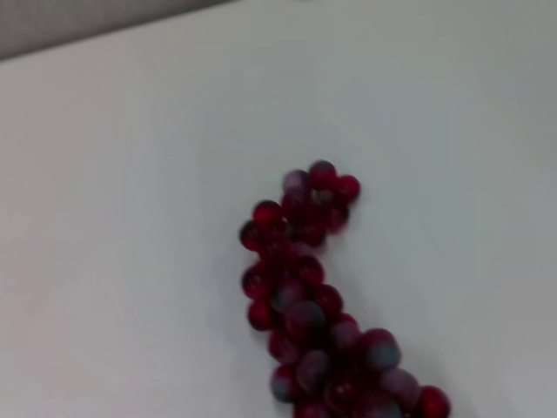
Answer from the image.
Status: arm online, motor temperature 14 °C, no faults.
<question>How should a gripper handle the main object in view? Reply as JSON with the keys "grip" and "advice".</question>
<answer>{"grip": "gentle", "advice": "Lift it slowly and avoid squeezing, so that no pieces are crushed or pulled off."}</answer>
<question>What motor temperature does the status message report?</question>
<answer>14 °C</answer>
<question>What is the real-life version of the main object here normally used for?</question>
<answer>It is normally eaten as a snack or made into juice or wine.</answer>
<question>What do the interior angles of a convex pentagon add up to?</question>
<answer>The interior angles of a convex pentagon add up to 540 degrees.</answer>
<question>Quick one: the grape at (x=313, y=297) nearer the lens than the point at (x=130, y=140)?</question>
<answer>Yes</answer>
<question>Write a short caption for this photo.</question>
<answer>Bunch of red grapes on a white surface</answer>
